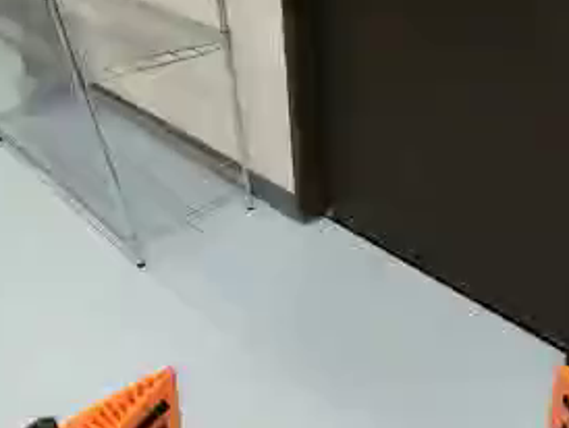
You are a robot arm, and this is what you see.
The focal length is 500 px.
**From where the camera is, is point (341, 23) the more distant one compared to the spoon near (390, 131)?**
not in frame

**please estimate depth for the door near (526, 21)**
0.91 m

